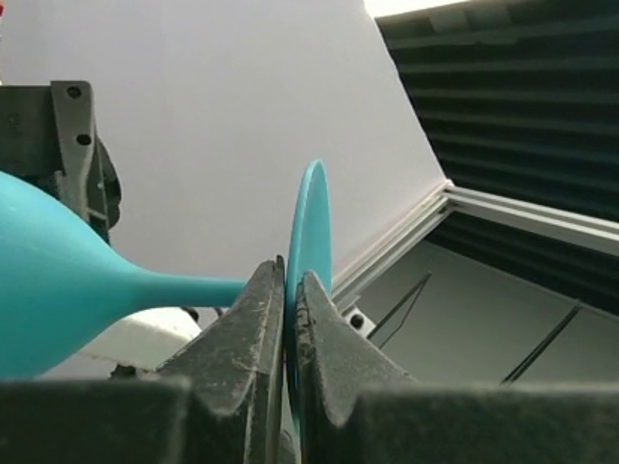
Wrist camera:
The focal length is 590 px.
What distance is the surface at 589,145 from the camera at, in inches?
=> 107.9 in
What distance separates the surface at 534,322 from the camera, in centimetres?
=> 323.7 cm
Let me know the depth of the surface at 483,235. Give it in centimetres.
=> 372.6 cm
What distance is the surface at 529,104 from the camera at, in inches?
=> 114.5 in
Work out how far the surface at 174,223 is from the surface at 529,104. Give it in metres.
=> 2.507 m
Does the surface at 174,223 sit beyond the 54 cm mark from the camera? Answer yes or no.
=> yes
